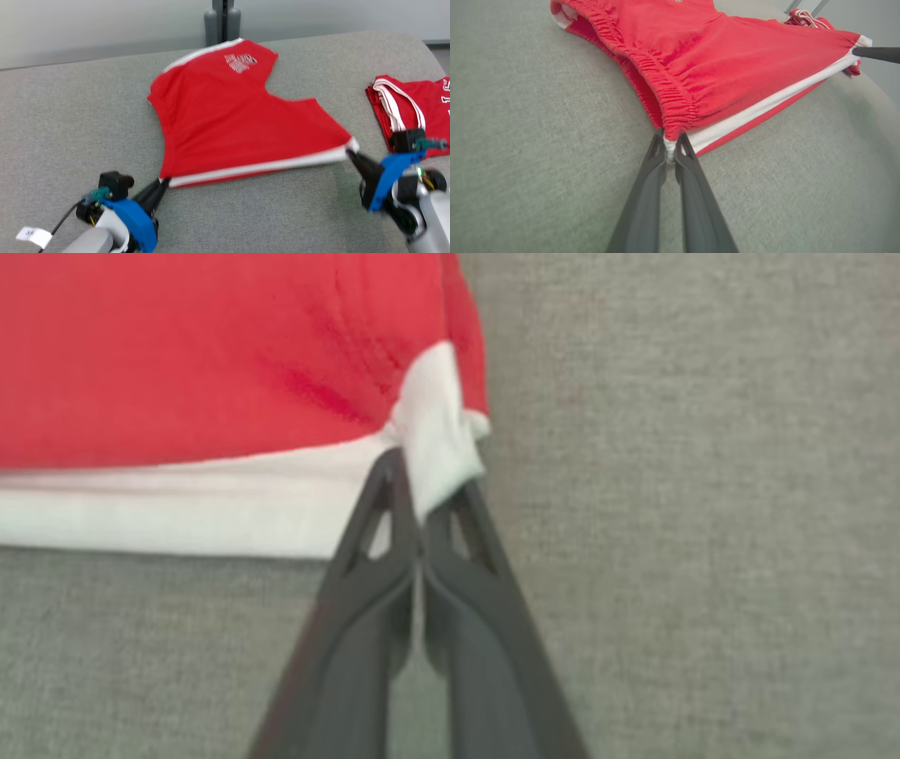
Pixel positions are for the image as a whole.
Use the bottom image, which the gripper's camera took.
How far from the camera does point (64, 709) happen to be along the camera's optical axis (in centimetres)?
15.2

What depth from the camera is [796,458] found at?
144mm

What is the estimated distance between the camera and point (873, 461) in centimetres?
14.2

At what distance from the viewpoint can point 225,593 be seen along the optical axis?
153 millimetres

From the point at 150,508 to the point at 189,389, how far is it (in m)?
0.030

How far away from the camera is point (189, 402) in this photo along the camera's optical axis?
0.539 feet

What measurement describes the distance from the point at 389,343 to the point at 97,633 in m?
0.091

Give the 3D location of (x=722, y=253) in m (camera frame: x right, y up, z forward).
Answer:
(0.064, 0.060, 0.160)

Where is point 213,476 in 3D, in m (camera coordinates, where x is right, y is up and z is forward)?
(-0.055, 0.007, 0.160)

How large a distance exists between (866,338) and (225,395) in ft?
0.478

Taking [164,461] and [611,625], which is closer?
[611,625]

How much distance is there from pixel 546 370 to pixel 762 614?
6.7 centimetres

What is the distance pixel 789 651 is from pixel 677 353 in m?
0.065

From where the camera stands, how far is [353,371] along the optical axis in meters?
0.154

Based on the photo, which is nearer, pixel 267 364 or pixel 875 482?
pixel 875 482

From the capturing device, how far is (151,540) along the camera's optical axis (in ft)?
0.513

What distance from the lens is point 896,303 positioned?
15.1 cm

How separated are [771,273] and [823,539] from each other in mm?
62

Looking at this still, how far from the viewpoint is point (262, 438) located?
16.0cm

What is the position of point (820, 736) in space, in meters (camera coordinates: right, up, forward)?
(0.067, -0.041, 0.132)
